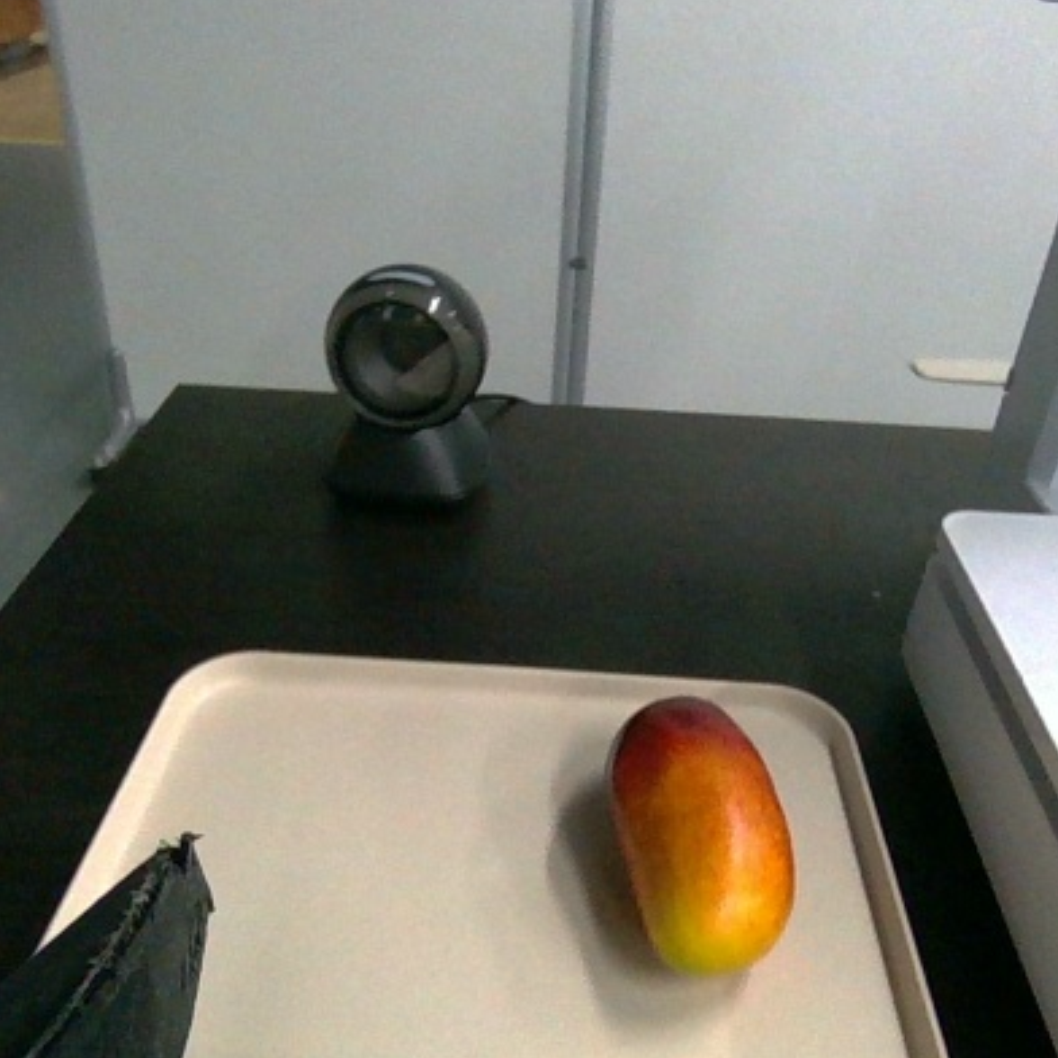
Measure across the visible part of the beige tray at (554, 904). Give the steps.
True size ≈ 30.2 cm
Endpoints: (78, 870), (907, 930)
Size in the image = √((907 − 78)² + (930 − 870)²) = 831 px
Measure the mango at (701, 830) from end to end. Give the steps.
True size ≈ 10.4 cm
Endpoints: (663, 701), (742, 967)
Size in the image = √((742 − 663)² + (967 − 701)²) = 277 px
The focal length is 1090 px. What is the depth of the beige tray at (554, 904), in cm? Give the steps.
Depth = focal length × true size / size in the image = 1090 × 30.2 / 831 = 39.6 cm
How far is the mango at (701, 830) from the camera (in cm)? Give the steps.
Depth = focal length × true size / size in the image = 1090 × 10.4 / 277 = 40.9 cm
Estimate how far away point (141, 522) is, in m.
0.622
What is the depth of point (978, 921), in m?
0.408
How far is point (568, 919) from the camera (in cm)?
40.1
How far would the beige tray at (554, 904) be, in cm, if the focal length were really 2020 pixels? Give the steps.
Depth = focal length × true size / size in the image = 2020 × 30.2 / 831 = 73.4 cm
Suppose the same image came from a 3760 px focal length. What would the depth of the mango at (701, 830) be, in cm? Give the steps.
Depth = focal length × true size / size in the image = 3760 × 10.4 / 277 = 141.2 cm
